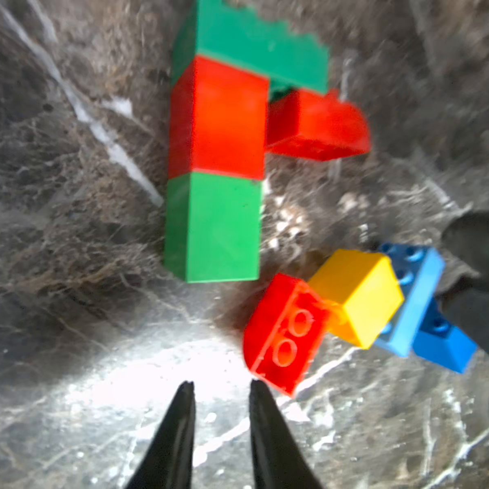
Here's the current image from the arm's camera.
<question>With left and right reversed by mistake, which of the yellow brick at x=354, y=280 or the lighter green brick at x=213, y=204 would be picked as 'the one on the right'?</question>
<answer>the lighter green brick</answer>
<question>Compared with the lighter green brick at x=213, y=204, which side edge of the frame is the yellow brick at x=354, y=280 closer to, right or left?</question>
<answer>right</answer>
